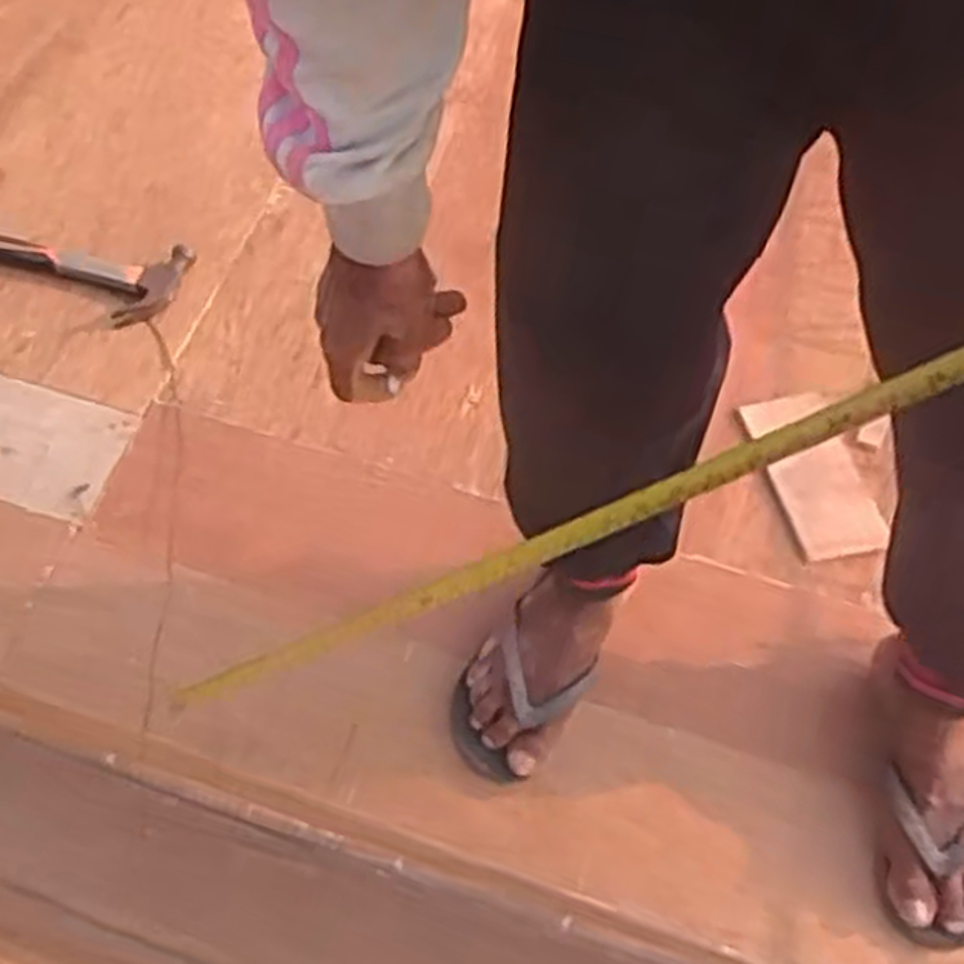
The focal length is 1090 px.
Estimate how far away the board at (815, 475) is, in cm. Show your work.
Endpoints: (780, 397), (852, 556)
Real size ≈ 17.3 cm
Size in the image = √((852 − 780)² + (556 − 397)²) = 175 px
Depth = focal length × real size / size in the image = 1090 × 17.3 / 175 = 107.8 cm
